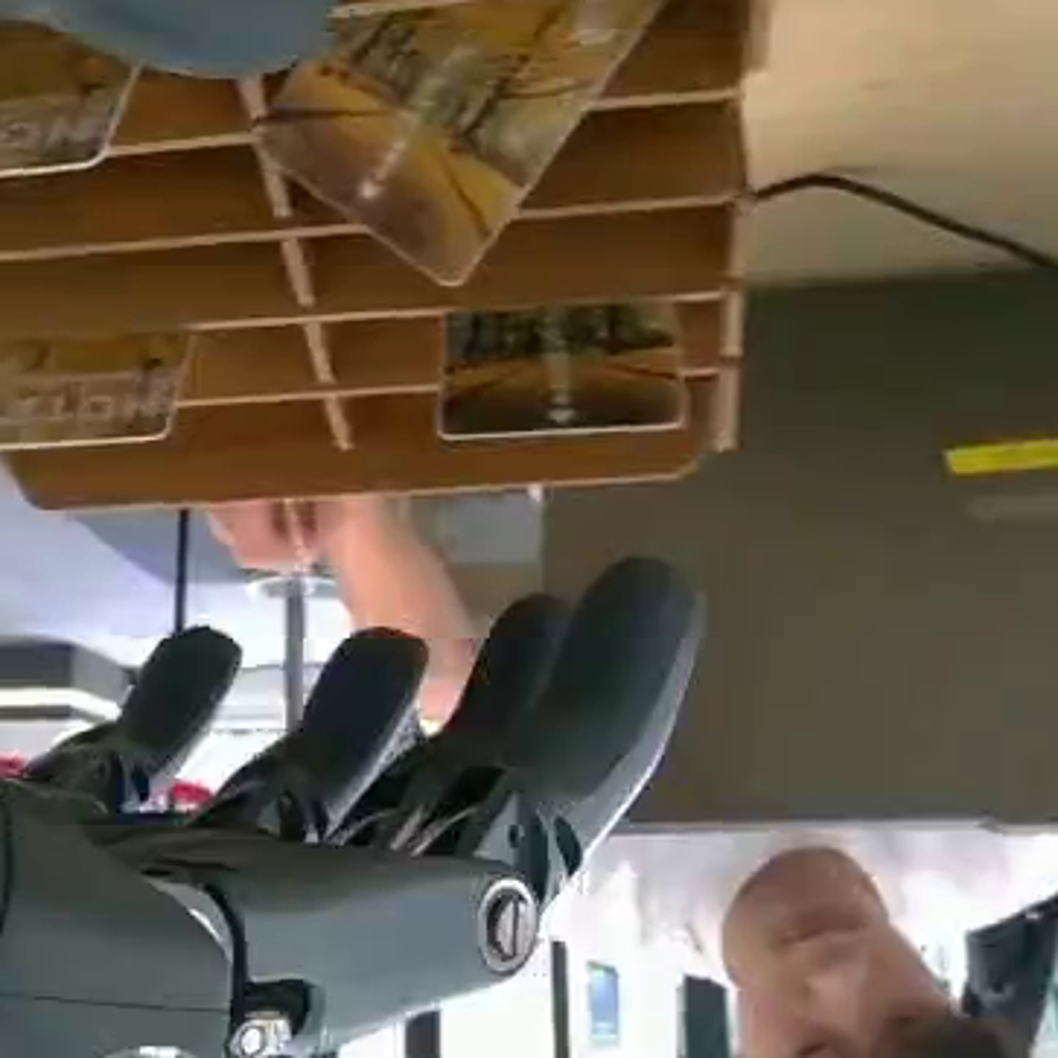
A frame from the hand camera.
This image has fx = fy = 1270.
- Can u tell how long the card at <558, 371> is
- ~5.3 centimetres
